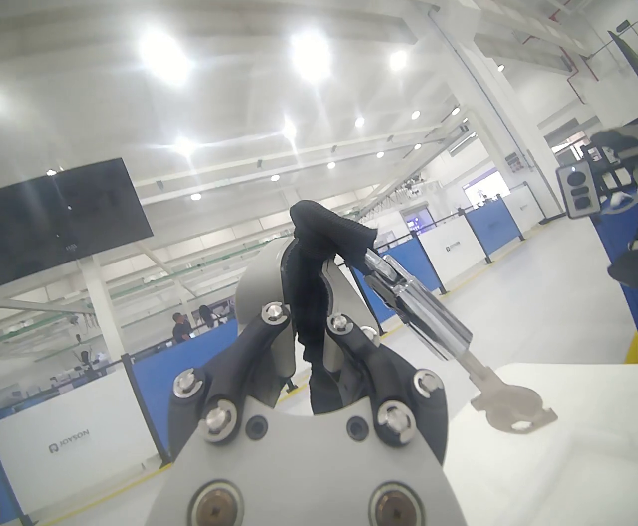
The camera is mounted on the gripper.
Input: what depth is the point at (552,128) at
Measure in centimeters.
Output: 546.3 cm
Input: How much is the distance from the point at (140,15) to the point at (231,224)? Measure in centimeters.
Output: 368.5 cm
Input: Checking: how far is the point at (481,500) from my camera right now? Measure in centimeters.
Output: 33.5 cm
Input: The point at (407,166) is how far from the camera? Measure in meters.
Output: 6.544 m
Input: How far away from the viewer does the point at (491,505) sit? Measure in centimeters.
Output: 32.0 cm
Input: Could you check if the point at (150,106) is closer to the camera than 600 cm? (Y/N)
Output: Y
